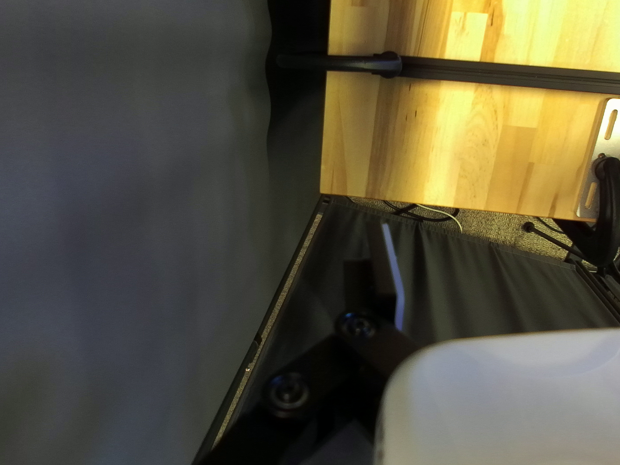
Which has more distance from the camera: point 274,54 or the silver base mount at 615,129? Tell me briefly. It would be point 274,54.
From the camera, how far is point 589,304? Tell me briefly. 100 cm or so.
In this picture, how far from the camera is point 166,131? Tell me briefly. Depth: 41 cm.
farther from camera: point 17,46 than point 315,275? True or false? False
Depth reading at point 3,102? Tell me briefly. I'd say 25 cm.
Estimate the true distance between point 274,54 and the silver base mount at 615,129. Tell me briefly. The distance is about 42 cm.
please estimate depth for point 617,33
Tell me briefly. I'd estimate 43 cm.
